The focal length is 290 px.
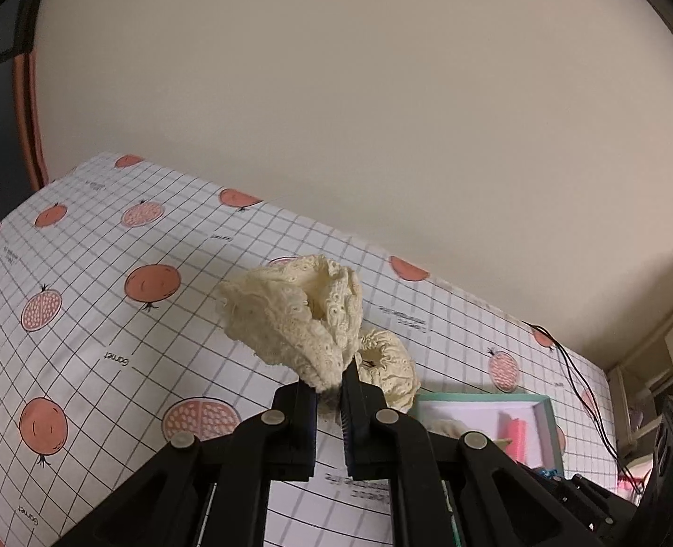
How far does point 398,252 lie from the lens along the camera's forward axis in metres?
0.480

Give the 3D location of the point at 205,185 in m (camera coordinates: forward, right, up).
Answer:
(0.443, -0.223, 0.154)

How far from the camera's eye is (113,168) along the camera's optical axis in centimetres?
42.4

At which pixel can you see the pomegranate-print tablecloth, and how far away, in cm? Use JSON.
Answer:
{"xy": [90, 303], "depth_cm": 24.1}

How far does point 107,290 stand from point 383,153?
422 mm

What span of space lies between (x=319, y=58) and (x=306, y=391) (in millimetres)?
448

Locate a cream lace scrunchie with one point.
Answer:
(297, 321)

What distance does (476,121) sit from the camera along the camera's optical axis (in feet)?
1.102

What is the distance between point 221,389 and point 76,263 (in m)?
0.271

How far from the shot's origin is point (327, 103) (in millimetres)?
388

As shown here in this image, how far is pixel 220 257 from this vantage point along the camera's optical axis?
13.63 inches

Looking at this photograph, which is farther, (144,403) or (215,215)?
(215,215)

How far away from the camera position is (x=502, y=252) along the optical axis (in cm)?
43.2

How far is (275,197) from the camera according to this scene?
49.0 centimetres

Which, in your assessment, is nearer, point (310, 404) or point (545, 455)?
point (310, 404)

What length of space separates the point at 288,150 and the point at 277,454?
1.518 feet

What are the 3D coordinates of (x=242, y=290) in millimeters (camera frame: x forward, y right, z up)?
(112, -38, -7)

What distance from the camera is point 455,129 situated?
0.354m

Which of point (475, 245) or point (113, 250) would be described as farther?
point (475, 245)
